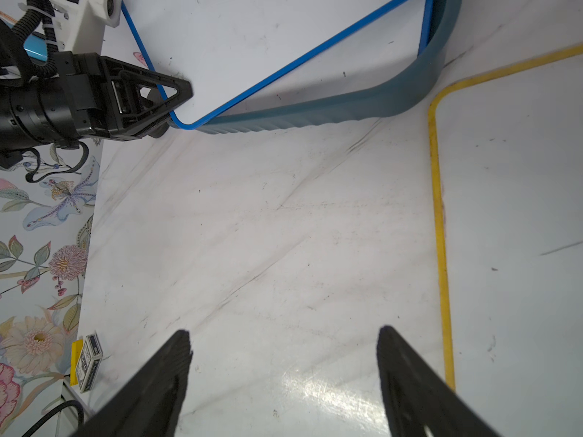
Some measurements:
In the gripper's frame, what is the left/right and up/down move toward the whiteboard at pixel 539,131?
The gripper should go 0.181 m right and 0.058 m up.

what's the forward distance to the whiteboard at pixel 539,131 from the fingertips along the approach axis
The whiteboard at pixel 539,131: 0.115 m.

